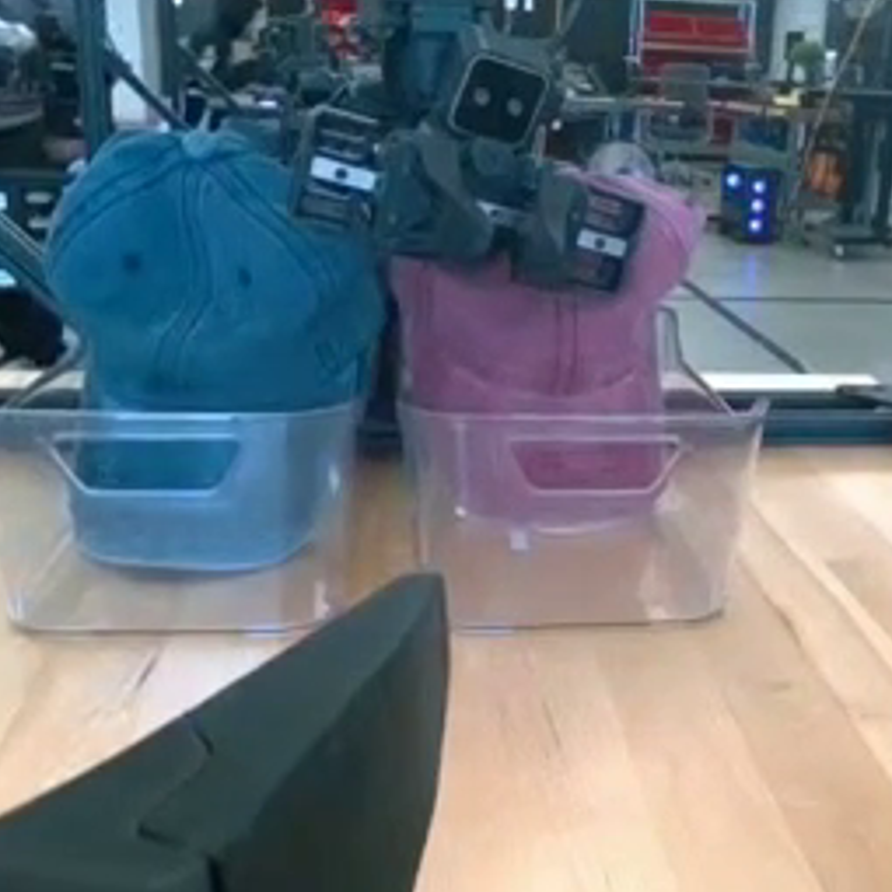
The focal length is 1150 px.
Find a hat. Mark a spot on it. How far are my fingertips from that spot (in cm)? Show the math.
Where the fingertips would meet: at (701, 661), depth ~ 10.9 cm
Hat: at (218, 302), depth ~ 58.1 cm
Ahead = object depth - fingertip depth = 58.1 - 10.9 = 47.2 cm
Right of the fingertips ~ -19.9 cm
Down from the fingertips ~ -10.2 cm
Total distance = sqrt(ahead**2 + right**2 + down**2) = sqrt(47.2**2 + (-19.9)**2 + (-10.2)**2) = 52.2 cm
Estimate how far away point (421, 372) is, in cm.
64.5
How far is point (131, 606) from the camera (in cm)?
53.2
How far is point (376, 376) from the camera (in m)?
0.729
